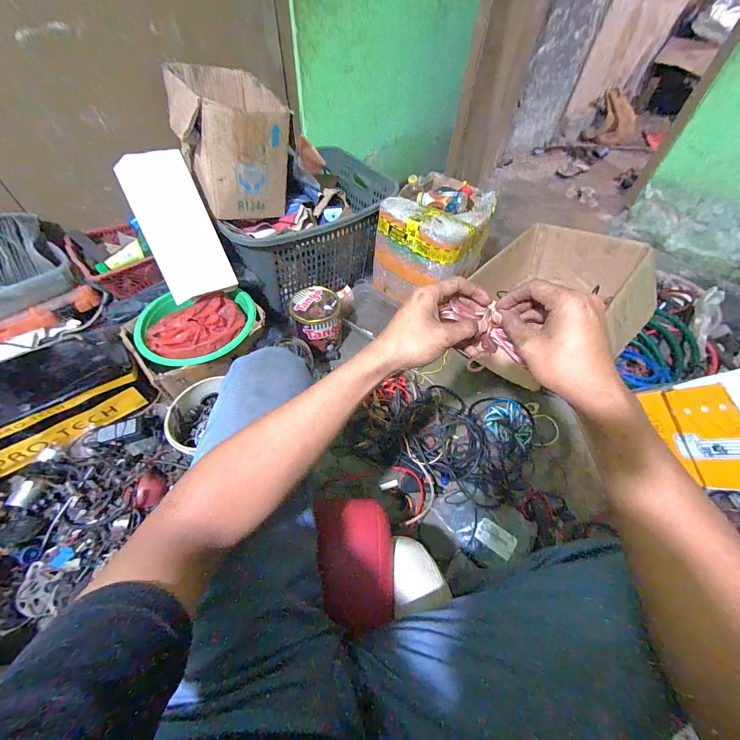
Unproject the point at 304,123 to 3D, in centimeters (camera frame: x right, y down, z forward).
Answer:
(-21.3, -80.0, 107.4)

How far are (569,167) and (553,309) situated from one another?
2178 mm

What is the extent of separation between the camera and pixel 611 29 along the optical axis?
5.734ft

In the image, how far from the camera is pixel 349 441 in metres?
0.832

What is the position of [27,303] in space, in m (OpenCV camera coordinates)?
(-0.747, -0.144, 0.721)

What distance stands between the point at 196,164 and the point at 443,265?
64.2cm

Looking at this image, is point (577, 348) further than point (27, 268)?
No

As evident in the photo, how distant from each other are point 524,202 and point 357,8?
1.110 metres

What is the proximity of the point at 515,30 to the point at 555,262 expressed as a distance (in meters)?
0.789

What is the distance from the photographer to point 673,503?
0.803ft

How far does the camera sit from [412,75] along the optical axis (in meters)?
1.192

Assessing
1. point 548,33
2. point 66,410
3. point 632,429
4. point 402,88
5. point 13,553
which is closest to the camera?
point 632,429

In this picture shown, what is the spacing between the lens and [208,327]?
2.583ft

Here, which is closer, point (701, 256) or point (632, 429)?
point (632, 429)

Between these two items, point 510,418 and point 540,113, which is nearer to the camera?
point 510,418

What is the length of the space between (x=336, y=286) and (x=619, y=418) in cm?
92.9

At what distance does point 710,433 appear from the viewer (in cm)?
58.0

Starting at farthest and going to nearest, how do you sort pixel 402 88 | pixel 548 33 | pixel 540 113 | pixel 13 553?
1. pixel 540 113
2. pixel 548 33
3. pixel 402 88
4. pixel 13 553

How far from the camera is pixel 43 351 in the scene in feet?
2.167

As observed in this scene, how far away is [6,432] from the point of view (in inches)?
27.01

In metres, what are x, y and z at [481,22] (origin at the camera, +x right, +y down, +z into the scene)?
(0.325, -1.009, 0.962)

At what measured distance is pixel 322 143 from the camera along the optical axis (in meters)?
1.153

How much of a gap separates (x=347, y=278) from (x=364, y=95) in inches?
25.63
